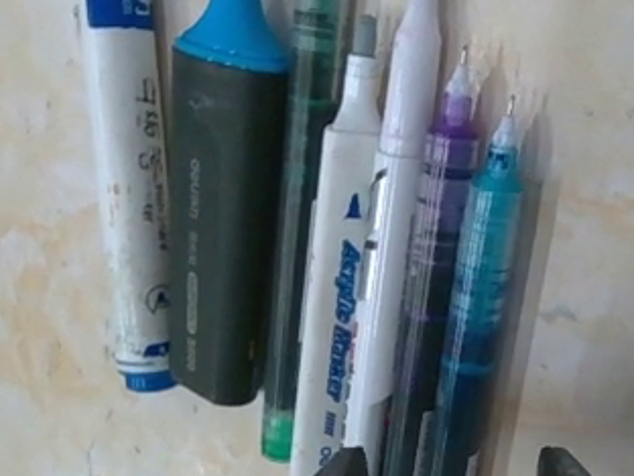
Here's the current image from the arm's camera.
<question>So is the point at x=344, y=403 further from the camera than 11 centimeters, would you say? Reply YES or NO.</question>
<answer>YES.</answer>
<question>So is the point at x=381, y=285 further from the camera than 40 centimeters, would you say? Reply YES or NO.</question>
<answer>NO.</answer>
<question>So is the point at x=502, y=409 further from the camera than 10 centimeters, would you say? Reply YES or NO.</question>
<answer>YES.</answer>
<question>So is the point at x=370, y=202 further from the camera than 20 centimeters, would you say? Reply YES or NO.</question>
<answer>NO.</answer>
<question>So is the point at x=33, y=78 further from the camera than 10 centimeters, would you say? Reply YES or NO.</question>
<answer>YES.</answer>
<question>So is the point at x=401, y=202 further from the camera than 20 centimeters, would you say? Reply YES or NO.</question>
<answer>NO.</answer>
